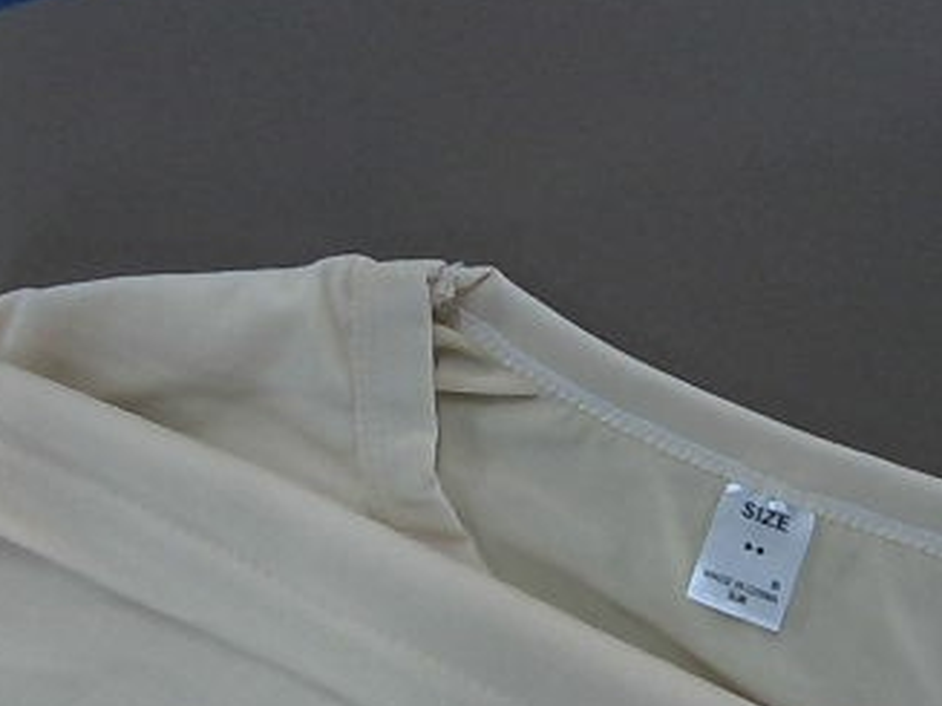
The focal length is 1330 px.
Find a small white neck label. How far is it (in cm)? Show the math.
Location: (756, 543)
Edge pixels: (730, 615), (773, 499)
Span in pixels = √((773 - 730)² + (615 - 499)²) = 124 px
Physical span ≈ 2.6 cm
Distance from the camera = focal length · physical span / span in pixels = 1330 · 2.6 / 124 = 27.9 cm
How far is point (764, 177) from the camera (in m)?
0.28
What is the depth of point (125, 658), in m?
0.29
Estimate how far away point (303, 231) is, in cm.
29.6
